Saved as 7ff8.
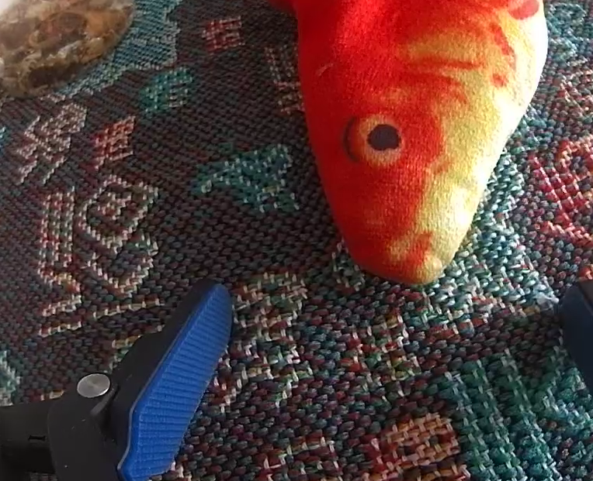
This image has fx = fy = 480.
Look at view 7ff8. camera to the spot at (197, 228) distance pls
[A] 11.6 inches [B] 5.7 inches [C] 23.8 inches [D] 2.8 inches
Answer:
[B]
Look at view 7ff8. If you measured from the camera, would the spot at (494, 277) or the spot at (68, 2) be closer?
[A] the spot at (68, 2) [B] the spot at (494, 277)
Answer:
[B]
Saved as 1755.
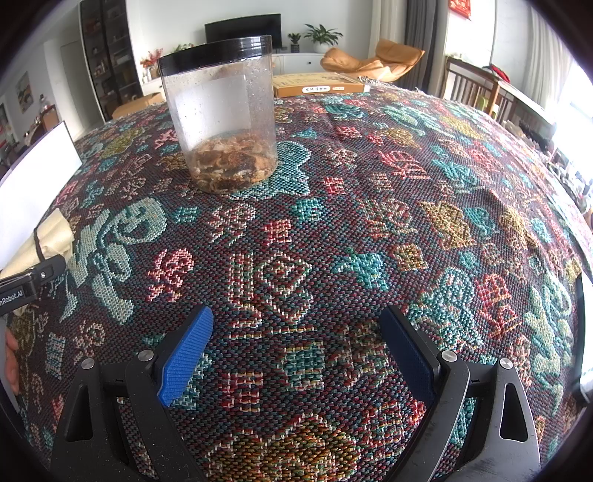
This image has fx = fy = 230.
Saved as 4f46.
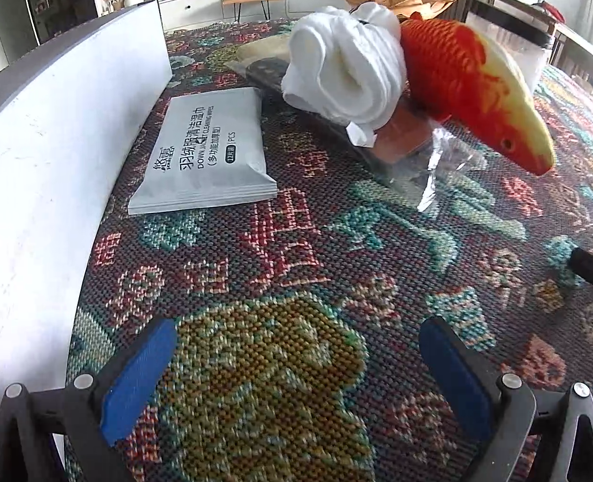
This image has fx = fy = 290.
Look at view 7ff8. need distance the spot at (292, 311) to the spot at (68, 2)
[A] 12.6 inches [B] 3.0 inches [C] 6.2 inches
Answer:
[C]
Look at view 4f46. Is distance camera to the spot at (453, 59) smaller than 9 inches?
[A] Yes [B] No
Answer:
[A]
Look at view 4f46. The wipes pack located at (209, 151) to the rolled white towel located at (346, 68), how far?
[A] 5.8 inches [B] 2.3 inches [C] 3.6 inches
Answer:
[C]
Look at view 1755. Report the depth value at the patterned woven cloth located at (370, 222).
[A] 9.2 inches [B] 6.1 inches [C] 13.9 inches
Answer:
[B]
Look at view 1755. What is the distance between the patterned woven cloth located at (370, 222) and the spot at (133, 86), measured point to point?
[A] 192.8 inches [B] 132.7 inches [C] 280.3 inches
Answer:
[B]
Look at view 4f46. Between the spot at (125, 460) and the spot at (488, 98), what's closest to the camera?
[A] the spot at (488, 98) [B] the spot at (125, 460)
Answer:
[B]
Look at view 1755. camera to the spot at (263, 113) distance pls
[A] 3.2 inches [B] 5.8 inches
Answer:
[B]
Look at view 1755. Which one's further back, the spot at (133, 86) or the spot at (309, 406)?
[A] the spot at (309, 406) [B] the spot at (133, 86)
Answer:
[B]
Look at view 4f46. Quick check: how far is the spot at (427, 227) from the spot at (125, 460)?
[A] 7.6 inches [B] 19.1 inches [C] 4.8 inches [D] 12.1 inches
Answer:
[A]
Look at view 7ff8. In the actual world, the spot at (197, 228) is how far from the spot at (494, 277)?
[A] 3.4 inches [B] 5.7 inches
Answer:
[A]
